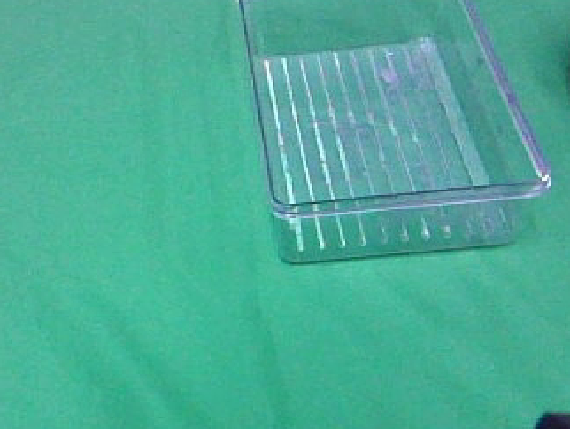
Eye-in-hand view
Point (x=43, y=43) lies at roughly 583 mm from the camera.
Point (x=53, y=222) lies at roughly 474 mm from the camera.
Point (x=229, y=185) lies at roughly 496 mm from the camera.
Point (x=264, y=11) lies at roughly 561 mm from the camera.
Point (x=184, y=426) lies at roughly 392 mm from the camera.
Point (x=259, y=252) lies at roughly 462 mm from the camera.
